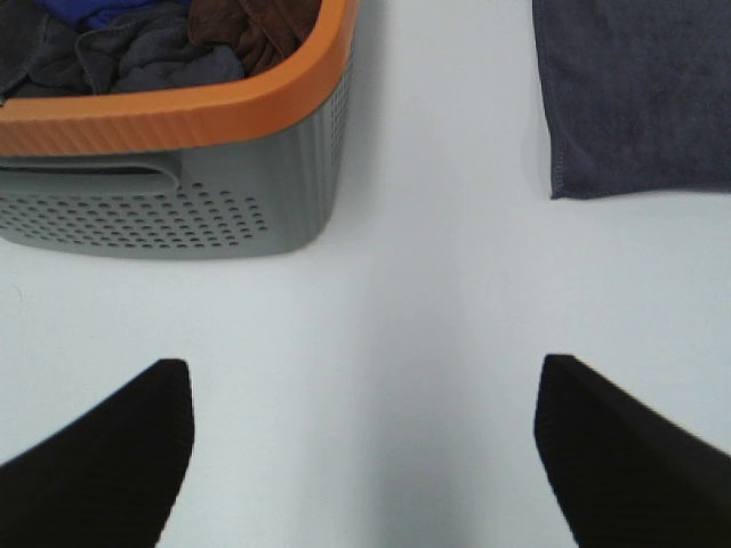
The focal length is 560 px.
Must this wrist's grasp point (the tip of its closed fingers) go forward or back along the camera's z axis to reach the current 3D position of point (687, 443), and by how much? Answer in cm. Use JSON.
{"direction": "back", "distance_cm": 3.7}

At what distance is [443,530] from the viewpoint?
1.047 feet

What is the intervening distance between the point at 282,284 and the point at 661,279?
24.9 centimetres

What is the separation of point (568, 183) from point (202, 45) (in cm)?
26.2

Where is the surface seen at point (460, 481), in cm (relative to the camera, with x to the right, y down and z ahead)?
(5.6, 13.4, 32.8)

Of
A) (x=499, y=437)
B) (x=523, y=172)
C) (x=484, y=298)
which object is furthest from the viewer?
(x=523, y=172)

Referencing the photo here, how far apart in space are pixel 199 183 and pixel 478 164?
0.212 metres

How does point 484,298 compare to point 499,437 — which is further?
point 484,298

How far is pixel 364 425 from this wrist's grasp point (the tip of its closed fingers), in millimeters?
231

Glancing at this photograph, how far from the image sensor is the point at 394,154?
0.408 meters

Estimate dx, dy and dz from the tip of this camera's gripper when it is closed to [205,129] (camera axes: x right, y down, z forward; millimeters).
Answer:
(-58, -75, 85)

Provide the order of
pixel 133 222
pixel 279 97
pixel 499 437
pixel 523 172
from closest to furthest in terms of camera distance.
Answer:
pixel 279 97
pixel 133 222
pixel 499 437
pixel 523 172

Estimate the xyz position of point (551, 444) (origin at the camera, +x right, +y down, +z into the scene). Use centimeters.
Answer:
(3.8, 3.9, 11.4)

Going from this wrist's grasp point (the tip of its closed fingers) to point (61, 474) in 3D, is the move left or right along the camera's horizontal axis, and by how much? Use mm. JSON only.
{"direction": "left", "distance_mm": 40}

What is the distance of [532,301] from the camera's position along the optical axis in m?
0.368

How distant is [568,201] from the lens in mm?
394

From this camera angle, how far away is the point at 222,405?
13.55 inches

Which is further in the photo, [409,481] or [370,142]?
[370,142]

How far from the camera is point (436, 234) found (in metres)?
0.385

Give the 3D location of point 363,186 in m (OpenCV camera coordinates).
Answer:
(0.000, -0.044, 0.399)

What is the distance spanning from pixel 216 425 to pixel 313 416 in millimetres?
58

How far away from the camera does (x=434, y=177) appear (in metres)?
0.401

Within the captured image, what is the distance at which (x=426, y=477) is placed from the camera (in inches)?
12.95

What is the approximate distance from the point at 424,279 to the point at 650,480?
29.4 cm

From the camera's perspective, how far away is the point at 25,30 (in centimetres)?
36.2

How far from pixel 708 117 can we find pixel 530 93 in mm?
129

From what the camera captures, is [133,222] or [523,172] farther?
[523,172]
